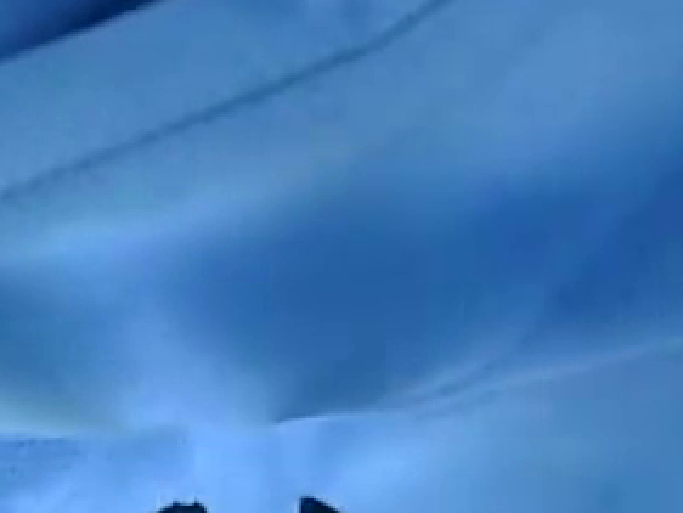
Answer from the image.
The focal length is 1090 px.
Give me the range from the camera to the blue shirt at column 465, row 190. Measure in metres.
About 0.137 metres.
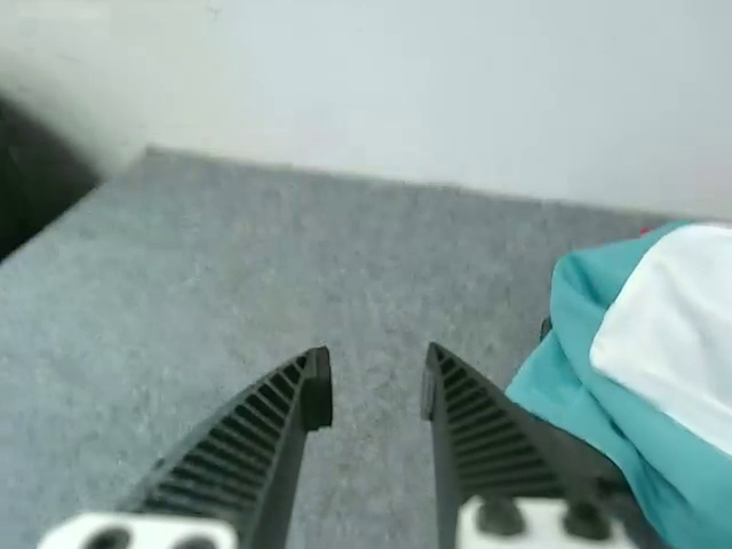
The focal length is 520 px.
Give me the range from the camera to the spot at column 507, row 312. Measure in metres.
About 0.398 metres.
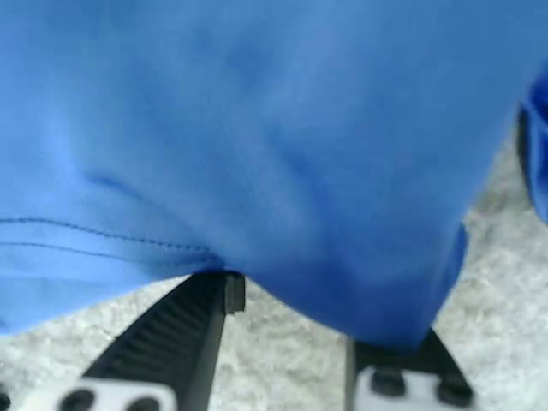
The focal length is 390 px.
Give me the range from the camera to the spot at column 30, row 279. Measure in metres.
About 0.131 metres.
